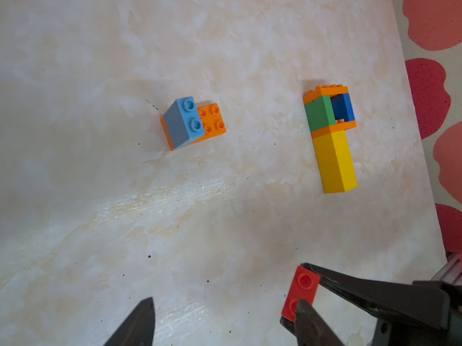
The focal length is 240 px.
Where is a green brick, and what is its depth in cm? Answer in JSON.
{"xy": [318, 109], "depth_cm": 32.8}
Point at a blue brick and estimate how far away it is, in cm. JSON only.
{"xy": [185, 131], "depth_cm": 19.6}
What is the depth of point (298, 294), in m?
0.141
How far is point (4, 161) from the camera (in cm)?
17.0
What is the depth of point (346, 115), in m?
0.345
